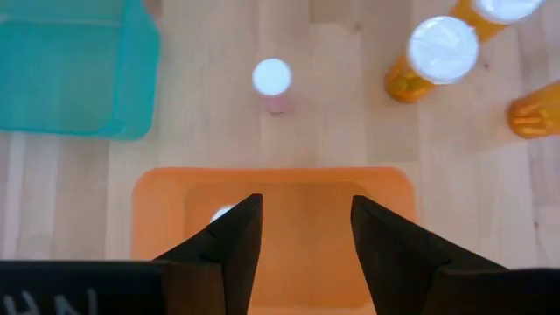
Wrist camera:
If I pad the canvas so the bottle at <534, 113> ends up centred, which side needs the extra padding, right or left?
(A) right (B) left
A
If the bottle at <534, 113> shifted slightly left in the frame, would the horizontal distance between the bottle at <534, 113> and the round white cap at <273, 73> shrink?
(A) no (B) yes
B
